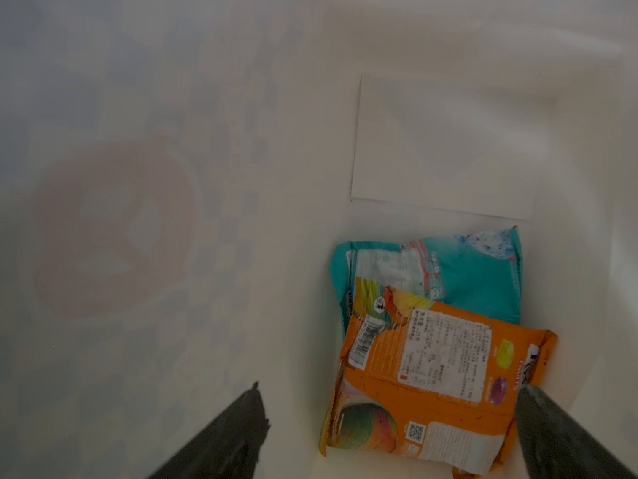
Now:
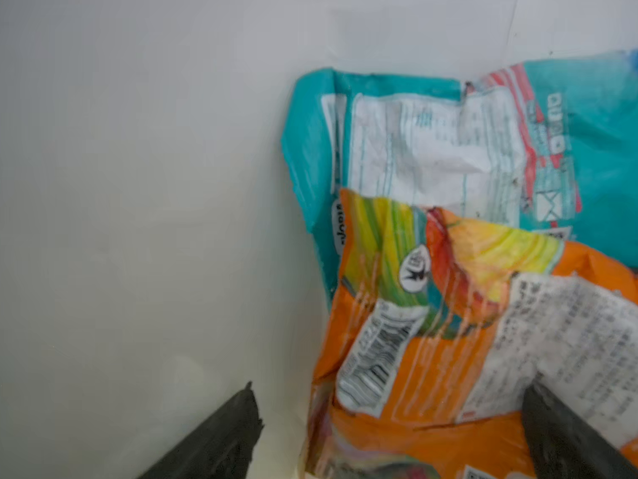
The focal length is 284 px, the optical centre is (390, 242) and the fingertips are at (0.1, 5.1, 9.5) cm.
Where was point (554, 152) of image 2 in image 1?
[435, 272]
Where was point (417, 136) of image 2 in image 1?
[383, 265]
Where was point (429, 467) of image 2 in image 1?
[388, 413]
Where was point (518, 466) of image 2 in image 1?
[433, 416]
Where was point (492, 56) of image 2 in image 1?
[410, 235]
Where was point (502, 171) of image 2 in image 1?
[415, 279]
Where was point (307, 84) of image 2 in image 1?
[340, 247]
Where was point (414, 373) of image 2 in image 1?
[377, 346]
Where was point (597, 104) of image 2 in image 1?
[448, 255]
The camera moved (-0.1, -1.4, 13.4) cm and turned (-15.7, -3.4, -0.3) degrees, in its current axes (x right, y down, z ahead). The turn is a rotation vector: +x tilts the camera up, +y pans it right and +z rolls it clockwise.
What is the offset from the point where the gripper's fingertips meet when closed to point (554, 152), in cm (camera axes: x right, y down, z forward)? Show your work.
Match in image 1: (435, 272)
Lens distortion: small
Corrected for the turn = (435, 272) rotated by (15.7, 3.4, 0.3) degrees = (453, 194)
Disparity in x = 453 − 554 = -101 px
Pixels from centre = 453 − 390 = 63 px
Depth = (focal length × move right − pixels from centre × move ahead) ÷ disparity = (284 × (-0.1) − 63 × 13.4) ÷ (-101) = (-28.4 − 844.2) ÷ (-101) = -872.6 ÷ (-101) = 8.6 cm
Right of the camera = (x − centre x) × depth ÷ focal length = (554 − 390) × 8.6 ÷ 284 = 5.0 cm
Down from the camera = (y − centre y) × depth ÷ focal length = (152 − 242) × 8.6 ÷ 284 = -2.7 cm
Offset = (right, down, depth) − fingertips = (5.0, -2.7, 8.6) − (0.1, 5.1, 9.5) = (4.9, -7.8, -0.9) cm
Is that point where the fingertips would close? no
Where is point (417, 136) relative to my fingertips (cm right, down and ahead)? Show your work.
Match in image 1: (383, 265)
Lens distortion: small, but non-square pixels can throw off triangulation
Depth ≈ 8.2 cm
Right of the camera ≈ 0.8 cm
Down from the camera ≈ -2.9 cm
Offset = (right, down, depth) − fingertips = (0.8, -2.9, 8.2) − (0.1, 5.1, 9.5) = (0.7, -8.0, -1.3) cm
Is that point where the fingertips would close? no
